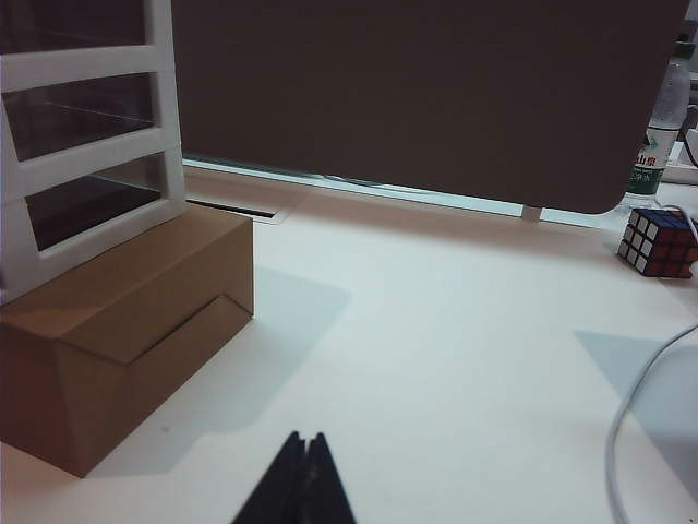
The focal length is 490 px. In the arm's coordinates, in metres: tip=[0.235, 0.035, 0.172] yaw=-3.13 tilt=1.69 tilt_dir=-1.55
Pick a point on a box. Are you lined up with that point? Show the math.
Box: pixel (120, 317)
Where the gripper would land if it went straight down: below the picture
Offset right in the picture: about -0.113 m
Offset up in the picture: about 0.157 m
Picture right, in the arm's axes = (cos(yaw), sin(yaw)) = (cos(-3.13), sin(-3.13)) = (-1.000, -0.012)
Picture up, in the arm's axes = (-sin(yaw), cos(yaw)) = (0.012, -1.000)
Move = offset right * picture right + offset up * picture up = -0.113 * (-1.000, -0.012) + 0.157 * (0.012, -1.000) = (0.115, -0.156) m
New position = tip + move = (0.235, 0.035) + (0.115, -0.156) = (0.350, -0.121) m
Length of the move = sqrt(0.115^2 + (-0.156)^2) = 0.194 m
Lined up (within 0.02 m)? 0.194 >= 0.02, so no
